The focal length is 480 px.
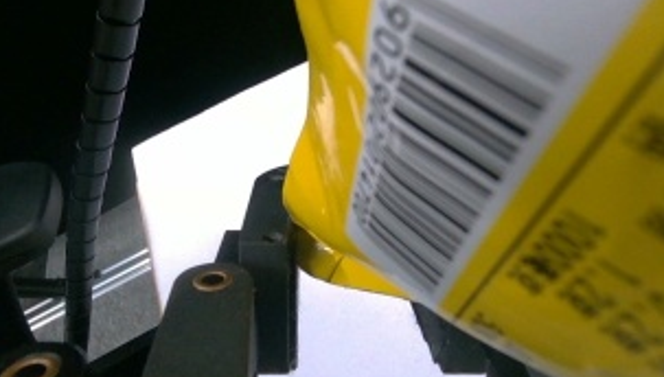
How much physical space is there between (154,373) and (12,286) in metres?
0.29

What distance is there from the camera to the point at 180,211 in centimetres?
30.9

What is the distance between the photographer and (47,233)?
0.814 ft

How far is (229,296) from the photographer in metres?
0.07

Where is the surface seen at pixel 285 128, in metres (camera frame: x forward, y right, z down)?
(0.338, -0.033, -0.043)

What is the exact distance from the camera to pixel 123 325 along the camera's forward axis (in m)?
1.14

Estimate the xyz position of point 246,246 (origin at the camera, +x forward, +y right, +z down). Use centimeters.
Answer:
(8.6, -1.6, 1.1)

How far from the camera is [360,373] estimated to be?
0.21 meters

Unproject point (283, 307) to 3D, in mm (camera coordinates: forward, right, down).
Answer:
(89, -9, 22)

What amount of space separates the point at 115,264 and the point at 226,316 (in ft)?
4.45

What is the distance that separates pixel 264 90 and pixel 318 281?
0.19 metres

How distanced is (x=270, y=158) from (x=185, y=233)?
74 mm

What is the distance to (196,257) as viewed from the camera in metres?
0.28

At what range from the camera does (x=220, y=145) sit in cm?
34.7

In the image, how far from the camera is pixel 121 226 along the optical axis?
54.29 inches

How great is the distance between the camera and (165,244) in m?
0.29
